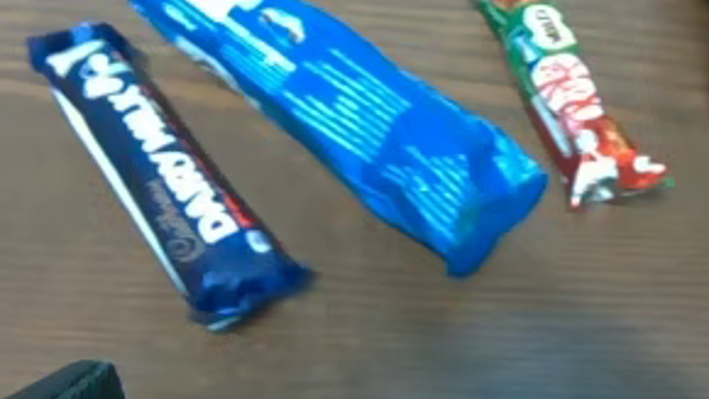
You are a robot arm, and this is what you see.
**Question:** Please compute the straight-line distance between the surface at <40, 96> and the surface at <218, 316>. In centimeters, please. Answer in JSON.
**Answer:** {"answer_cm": 13.6}

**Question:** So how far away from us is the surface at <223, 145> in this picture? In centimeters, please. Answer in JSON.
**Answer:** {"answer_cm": 30.9}

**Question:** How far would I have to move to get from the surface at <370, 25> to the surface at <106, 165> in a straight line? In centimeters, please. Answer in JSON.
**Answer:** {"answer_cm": 13.1}

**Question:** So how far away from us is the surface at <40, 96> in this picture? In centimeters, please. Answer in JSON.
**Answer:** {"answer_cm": 32.7}

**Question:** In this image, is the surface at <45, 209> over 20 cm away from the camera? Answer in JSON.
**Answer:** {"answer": true}

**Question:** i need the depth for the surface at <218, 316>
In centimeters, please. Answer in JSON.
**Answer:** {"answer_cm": 24.8}

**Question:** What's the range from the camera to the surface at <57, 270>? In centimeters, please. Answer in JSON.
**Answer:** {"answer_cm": 27.6}

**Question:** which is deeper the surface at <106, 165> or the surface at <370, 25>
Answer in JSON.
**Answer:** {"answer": "surface at <370, 25>"}

